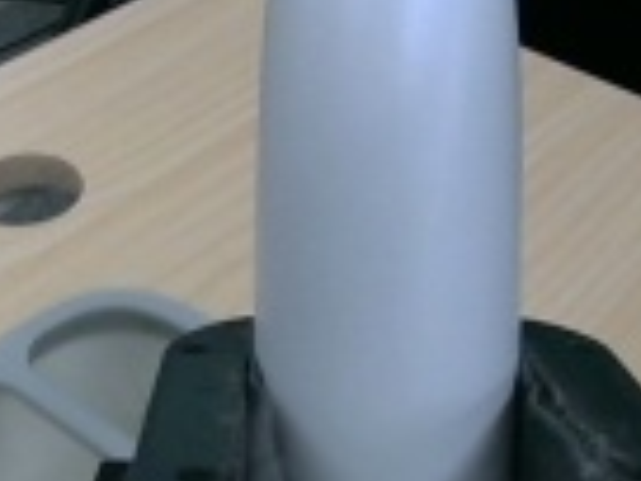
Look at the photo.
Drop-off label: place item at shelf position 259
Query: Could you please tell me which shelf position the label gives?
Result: Shelf position 259
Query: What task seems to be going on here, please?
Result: Gripping a smooth, pale object
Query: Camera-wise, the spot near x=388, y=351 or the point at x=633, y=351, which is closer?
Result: the spot near x=388, y=351
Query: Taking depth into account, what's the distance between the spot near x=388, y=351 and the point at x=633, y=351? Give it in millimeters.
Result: 320 millimetres
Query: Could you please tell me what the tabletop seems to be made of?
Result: It seems to be made of light wood or a wood-look laminate.
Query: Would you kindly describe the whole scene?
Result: A smooth, pale grey-blue object stands upright in the foreground between two dark gripper fingers. Behind it is a light surface with wood grain and a round hole on the left, and a grey curved frame-like object sits at the lower left. The areas beyond the surface's edges are dark.
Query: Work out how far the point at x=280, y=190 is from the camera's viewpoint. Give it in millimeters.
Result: 90 millimetres
